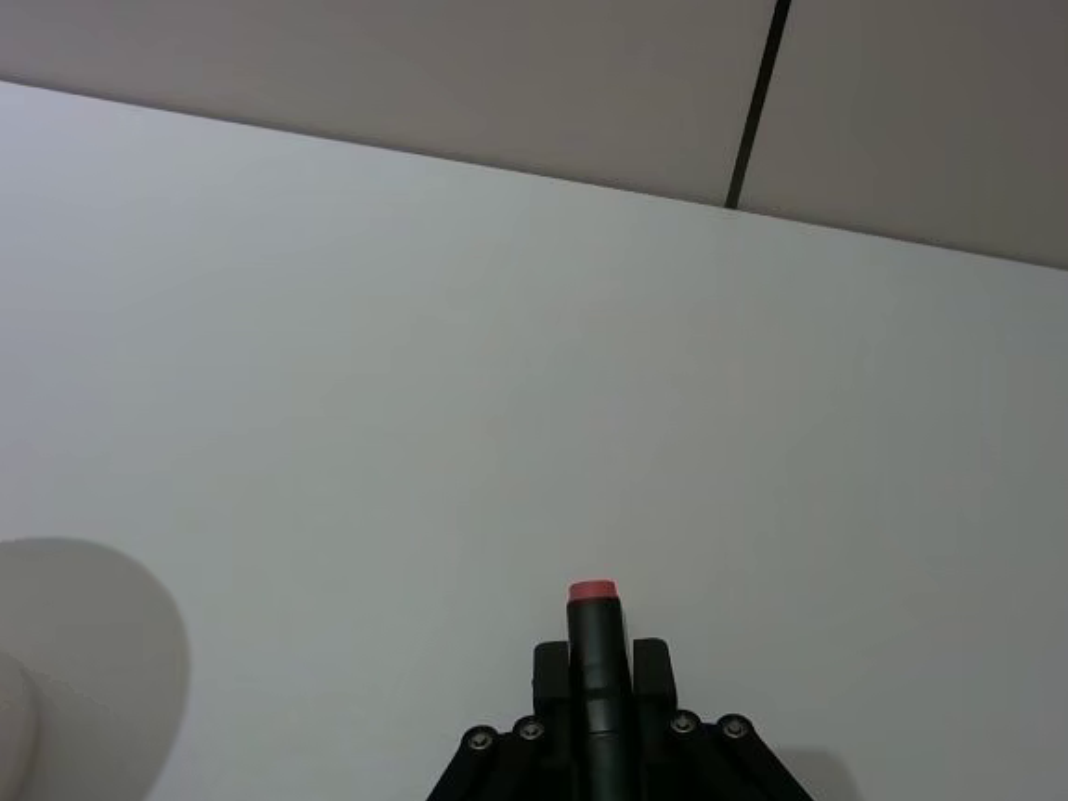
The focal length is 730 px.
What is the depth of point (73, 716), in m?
0.183
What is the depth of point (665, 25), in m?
0.240
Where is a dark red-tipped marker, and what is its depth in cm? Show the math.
Location: (599, 666)
Edge pixels: (574, 699), (629, 694)
Span in pixels = sqrt((629 - 574)**2 + (699 - 694)**2) = 55 px
Physical span ~ 1.2 cm
Distance from the camera = focal length * physical span / span in pixels = 730 * 1.2 / 55 = 15.9 cm
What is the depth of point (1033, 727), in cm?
18.6
